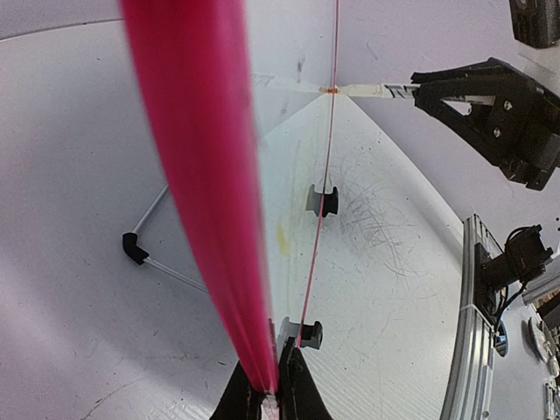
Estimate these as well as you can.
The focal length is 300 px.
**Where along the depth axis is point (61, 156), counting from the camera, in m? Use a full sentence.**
The distance between the lens and point (61, 156) is 0.210 meters.

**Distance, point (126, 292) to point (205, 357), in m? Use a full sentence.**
The 3D distance between point (126, 292) and point (205, 357) comes to 0.072 meters.

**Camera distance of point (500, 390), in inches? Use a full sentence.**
The estimated depth of point (500, 390) from the camera is 13.0 inches.

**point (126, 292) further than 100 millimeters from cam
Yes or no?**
Yes

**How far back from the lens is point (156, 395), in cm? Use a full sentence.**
Looking through the camera, point (156, 395) is about 15.7 centimeters away.

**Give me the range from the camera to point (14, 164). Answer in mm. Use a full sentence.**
Point (14, 164) appears at a camera distance of 180 millimeters.

